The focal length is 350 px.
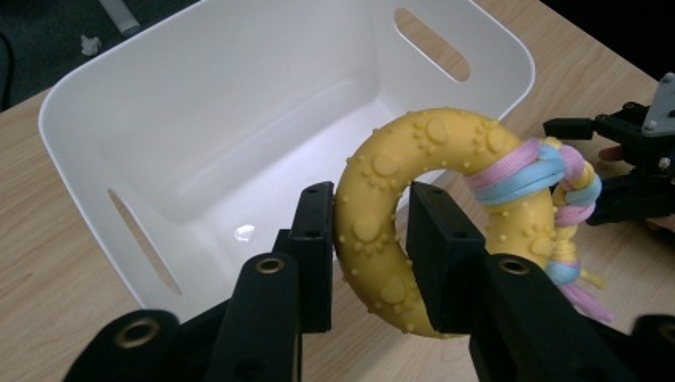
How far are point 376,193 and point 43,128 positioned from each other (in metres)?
0.195

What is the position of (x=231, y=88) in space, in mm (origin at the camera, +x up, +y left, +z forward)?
(85, 88, 285)

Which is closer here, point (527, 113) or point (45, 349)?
point (45, 349)

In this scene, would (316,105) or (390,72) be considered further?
(316,105)

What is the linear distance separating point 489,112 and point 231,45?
7.82 inches

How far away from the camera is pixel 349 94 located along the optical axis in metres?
0.364

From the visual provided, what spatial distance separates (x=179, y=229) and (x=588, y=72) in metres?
0.475

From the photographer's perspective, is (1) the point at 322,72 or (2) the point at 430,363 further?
(1) the point at 322,72

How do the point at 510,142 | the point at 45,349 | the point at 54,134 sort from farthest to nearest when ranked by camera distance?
1. the point at 45,349
2. the point at 54,134
3. the point at 510,142

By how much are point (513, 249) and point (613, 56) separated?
462 mm

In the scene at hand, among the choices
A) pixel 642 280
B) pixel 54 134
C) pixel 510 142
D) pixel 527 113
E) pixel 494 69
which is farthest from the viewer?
pixel 527 113

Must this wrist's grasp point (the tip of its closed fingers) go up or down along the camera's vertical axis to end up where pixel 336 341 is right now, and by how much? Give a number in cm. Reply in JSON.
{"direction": "down", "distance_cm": 11.7}

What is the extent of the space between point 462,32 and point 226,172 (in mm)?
232

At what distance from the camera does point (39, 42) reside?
46.59 inches

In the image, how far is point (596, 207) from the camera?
0.276 meters

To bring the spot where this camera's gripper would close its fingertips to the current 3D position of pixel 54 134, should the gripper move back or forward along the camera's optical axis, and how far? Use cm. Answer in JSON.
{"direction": "forward", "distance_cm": 7.4}

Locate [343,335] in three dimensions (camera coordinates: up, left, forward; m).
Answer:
(-0.120, -0.004, 0.288)

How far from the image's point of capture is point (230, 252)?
305 mm

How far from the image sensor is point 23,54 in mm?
1162

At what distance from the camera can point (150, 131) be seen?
25.6cm

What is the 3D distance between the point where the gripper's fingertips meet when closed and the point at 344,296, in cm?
20.4

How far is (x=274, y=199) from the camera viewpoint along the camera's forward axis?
0.324 m

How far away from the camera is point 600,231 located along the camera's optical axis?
32.8 cm

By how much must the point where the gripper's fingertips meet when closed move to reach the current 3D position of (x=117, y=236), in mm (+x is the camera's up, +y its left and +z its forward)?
(-16, 124, 65)

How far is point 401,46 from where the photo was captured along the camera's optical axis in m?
0.301

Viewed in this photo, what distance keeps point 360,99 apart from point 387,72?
0.041 metres

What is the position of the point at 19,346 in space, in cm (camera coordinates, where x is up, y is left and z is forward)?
(-12.4, 25.4, 27.5)
